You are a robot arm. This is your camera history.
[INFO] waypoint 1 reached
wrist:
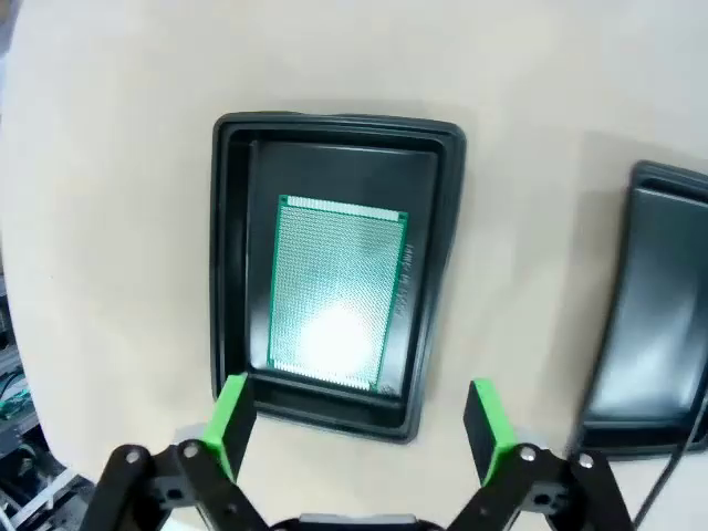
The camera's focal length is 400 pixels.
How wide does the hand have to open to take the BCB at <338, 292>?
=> About 8.1 centimeters.
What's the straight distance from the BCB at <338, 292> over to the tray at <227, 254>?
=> About 7.3 centimeters.
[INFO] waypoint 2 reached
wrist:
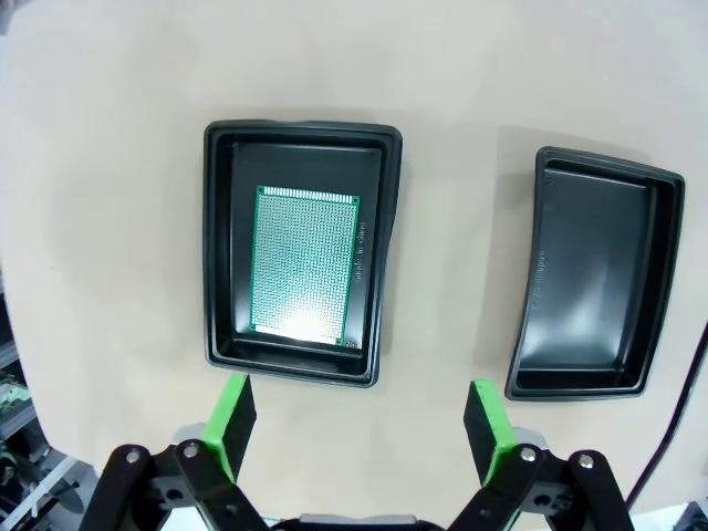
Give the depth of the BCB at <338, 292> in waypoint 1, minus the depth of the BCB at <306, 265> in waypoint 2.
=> -5.6 centimeters.
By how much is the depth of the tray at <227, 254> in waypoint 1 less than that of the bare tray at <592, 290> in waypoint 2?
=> 5.1 centimeters.
